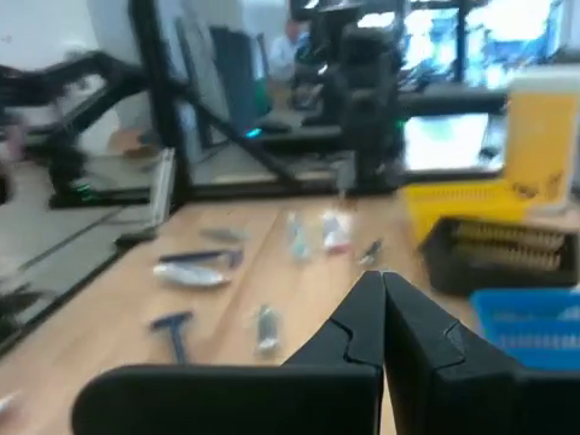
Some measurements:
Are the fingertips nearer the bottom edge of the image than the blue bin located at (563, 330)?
no
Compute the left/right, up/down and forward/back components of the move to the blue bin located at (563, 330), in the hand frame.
right by 16.5 cm, down by 14.1 cm and forward by 17.1 cm
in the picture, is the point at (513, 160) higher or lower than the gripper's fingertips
higher
